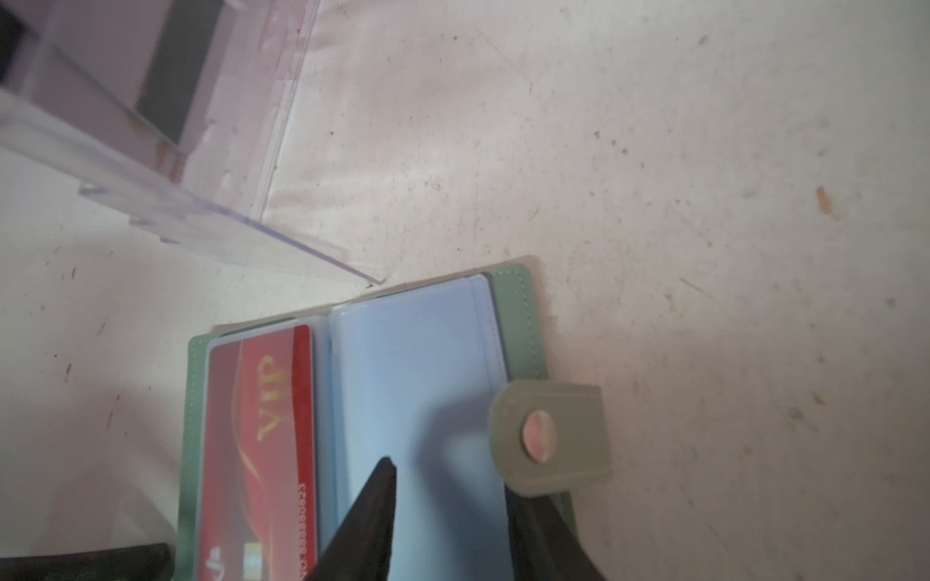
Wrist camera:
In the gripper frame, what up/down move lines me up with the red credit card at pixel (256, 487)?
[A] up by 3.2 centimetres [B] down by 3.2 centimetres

[B]

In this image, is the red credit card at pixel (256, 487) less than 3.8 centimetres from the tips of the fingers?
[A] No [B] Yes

[A]

